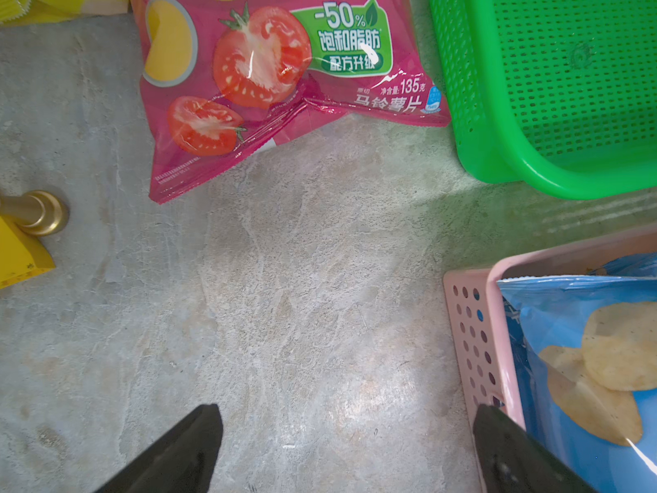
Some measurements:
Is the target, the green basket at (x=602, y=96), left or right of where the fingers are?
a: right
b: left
a
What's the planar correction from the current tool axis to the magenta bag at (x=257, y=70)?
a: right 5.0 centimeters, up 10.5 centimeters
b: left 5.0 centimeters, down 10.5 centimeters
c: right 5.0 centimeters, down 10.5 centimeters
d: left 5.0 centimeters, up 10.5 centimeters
d
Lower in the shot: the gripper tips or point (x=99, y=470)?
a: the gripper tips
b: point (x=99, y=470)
b
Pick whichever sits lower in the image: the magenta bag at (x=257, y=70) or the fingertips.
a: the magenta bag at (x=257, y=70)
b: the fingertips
b
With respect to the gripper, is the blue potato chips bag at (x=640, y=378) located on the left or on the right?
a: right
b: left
a
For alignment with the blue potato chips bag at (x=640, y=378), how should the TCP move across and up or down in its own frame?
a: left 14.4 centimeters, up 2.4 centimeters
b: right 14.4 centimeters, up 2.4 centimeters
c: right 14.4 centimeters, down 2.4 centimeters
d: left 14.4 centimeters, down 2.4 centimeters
c
